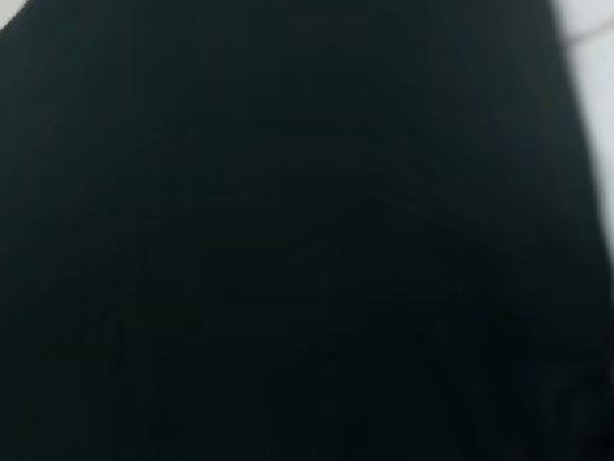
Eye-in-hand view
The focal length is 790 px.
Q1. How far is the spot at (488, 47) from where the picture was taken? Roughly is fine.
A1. about 13 inches

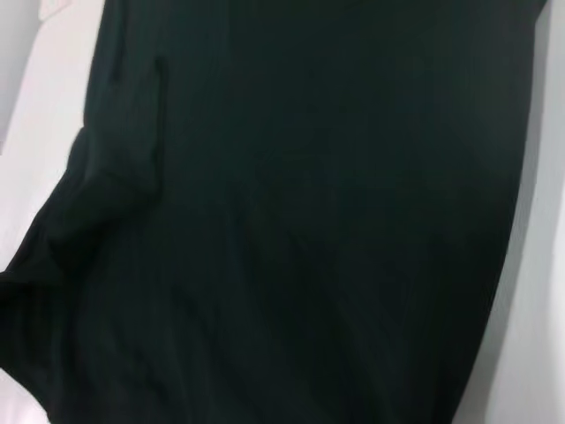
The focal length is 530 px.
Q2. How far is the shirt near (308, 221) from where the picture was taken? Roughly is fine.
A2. about 11 inches

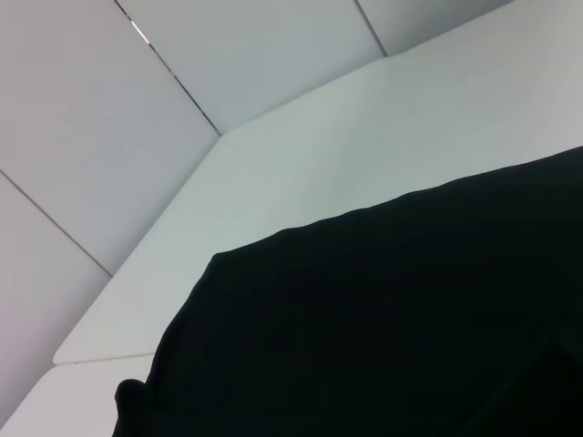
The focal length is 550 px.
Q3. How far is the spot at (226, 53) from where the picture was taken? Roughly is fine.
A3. about 40 inches

